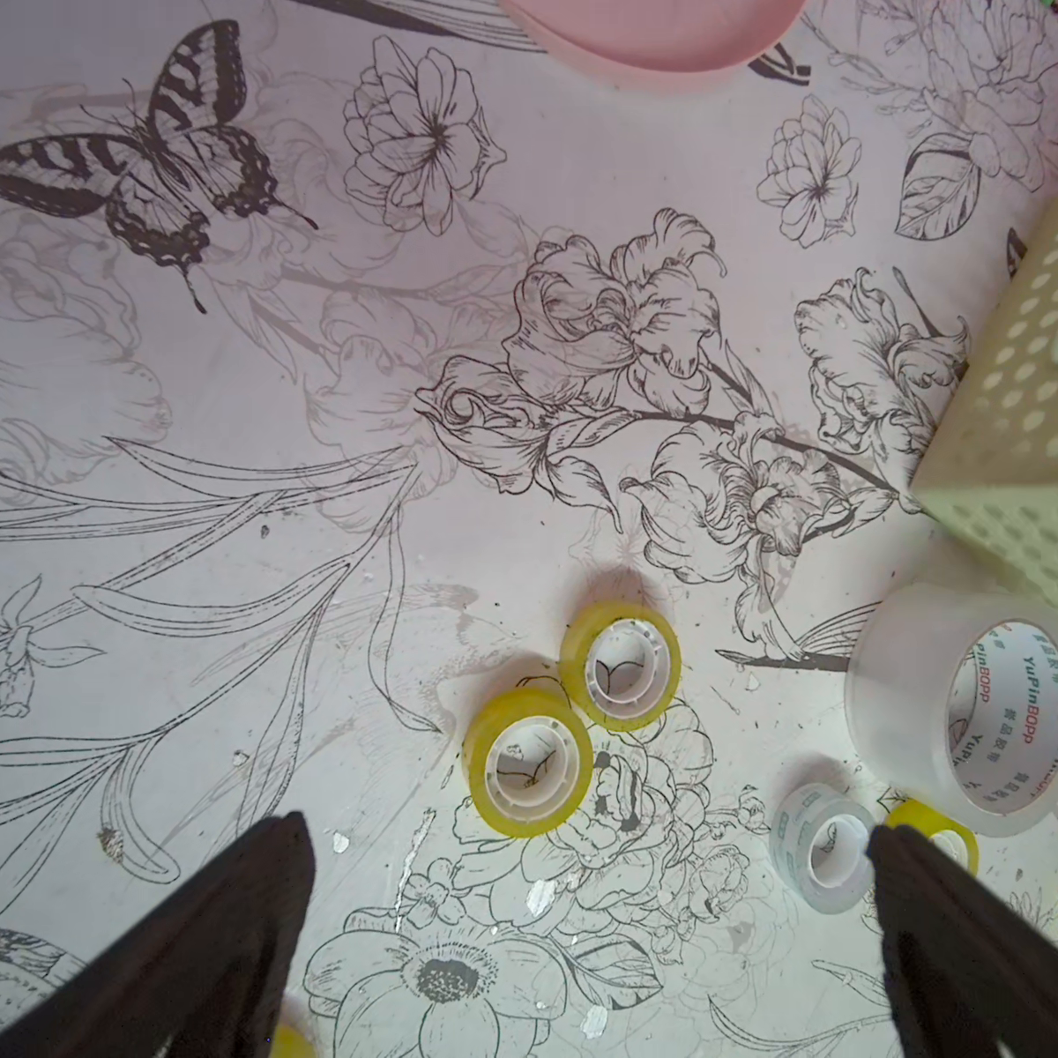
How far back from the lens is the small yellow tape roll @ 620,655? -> around 24.6 centimetres
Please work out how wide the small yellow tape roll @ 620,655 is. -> around 4.9 centimetres
